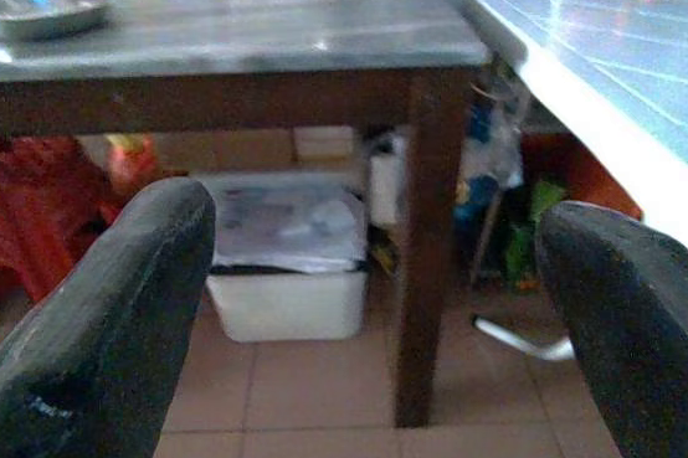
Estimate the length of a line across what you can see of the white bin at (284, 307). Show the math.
True size ≈ 28.5 cm
Endpoints: (217, 308), (363, 306)
Size in the image = √((363 − 217)² + (308 − 306)²) = 146 px
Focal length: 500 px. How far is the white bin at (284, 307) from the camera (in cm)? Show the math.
Distance from the camera = focal length × true size ÷ size in the image = 500 × 28.5 ÷ 146 = 97.6 cm
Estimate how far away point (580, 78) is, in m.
0.437
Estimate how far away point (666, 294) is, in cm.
6.7
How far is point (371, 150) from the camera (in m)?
1.054
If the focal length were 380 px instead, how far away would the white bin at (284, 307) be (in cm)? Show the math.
Distance from the camera = focal length × true size ÷ size in the image = 380 × 28.5 ÷ 146 = 74.2 cm
